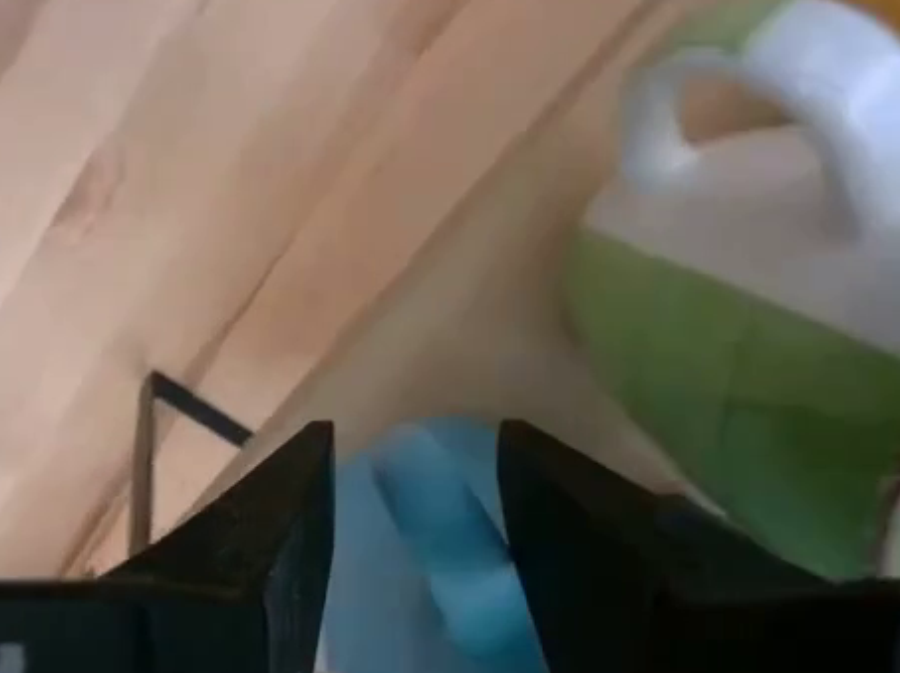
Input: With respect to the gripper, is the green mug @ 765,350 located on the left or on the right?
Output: right
